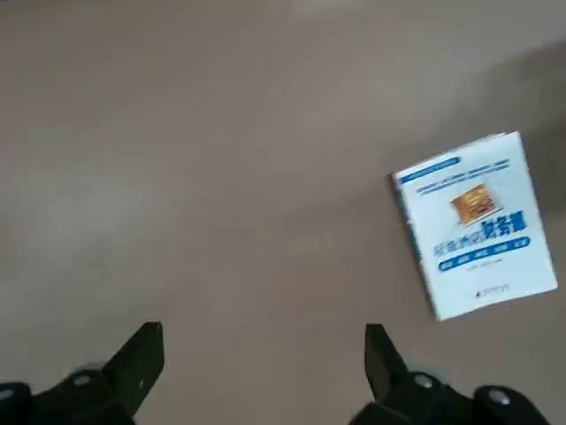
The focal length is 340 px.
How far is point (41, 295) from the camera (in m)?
0.47
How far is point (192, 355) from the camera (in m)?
0.50
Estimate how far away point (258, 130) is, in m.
0.47
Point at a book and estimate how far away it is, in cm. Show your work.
Location: (476, 227)
Endpoints: (452, 150), (495, 302)
Size in pixels = √((495 − 452)² + (302 − 150)²) = 158 px
Real size ≈ 24.0 cm
Distance from the camera = focal length × real size ÷ size in pixels = 340 × 24.0 ÷ 158 = 51.6 cm
